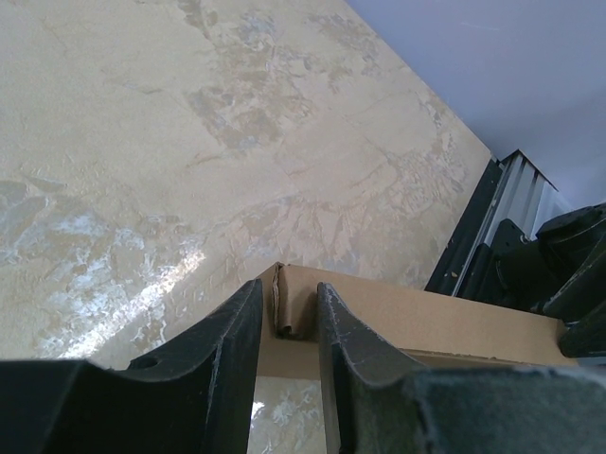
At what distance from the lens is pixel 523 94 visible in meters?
0.570

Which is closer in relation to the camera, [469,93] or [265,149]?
[265,149]

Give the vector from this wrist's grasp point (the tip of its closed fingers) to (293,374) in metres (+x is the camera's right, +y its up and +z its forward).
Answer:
(0.000, -0.052, 0.048)

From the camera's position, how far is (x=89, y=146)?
0.897 ft

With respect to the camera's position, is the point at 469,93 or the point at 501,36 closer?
the point at 501,36

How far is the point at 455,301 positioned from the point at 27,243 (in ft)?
0.833

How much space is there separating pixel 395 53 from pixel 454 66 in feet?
0.339

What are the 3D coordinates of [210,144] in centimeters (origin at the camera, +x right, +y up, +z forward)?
(-8.8, 7.7, 32.8)

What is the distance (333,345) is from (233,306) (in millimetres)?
40

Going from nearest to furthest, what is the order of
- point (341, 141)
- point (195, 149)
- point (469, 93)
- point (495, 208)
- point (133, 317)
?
point (133, 317), point (195, 149), point (341, 141), point (495, 208), point (469, 93)

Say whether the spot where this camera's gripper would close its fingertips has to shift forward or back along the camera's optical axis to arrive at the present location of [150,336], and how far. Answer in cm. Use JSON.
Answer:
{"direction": "forward", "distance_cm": 8.7}

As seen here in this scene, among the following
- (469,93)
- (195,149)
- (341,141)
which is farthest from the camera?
(469,93)

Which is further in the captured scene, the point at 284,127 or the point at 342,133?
the point at 342,133

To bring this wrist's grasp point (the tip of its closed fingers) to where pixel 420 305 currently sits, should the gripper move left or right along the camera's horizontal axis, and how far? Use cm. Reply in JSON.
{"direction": "right", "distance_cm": 6.1}

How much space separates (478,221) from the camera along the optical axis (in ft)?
1.597

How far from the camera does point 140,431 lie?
46 mm

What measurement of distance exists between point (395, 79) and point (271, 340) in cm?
50.3

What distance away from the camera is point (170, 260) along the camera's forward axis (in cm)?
26.4

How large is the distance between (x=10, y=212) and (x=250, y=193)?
16.7 cm

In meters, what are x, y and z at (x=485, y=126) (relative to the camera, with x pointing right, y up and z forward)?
(0.300, 0.177, 0.624)

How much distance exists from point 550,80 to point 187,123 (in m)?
0.530

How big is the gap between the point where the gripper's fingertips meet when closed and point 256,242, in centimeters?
16.1

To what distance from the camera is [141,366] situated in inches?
2.69

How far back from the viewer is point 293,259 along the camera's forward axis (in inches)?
12.38

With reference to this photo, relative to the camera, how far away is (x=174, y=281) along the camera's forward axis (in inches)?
10.18

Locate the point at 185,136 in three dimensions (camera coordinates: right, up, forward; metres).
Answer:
(-0.107, 0.081, 0.319)

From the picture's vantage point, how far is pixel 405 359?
76 millimetres
